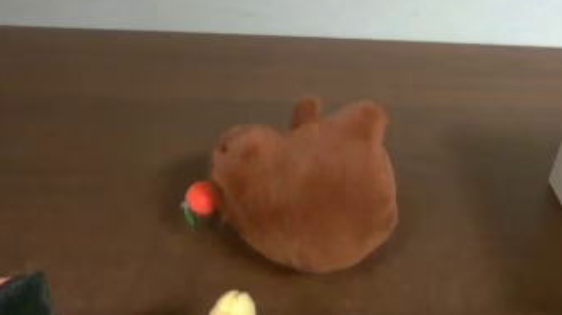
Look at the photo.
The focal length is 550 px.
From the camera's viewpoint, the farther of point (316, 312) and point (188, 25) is point (188, 25).
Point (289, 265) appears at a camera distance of three hundred sixteen millimetres.
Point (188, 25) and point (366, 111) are three hundred fifty-six millimetres apart.
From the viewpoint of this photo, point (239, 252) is three hundred forty-five millimetres away.
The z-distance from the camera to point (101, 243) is three hundred forty-nine millimetres.
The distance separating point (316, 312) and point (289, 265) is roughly twenty-nine millimetres.
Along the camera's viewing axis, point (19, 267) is three hundred thirty-two millimetres out.
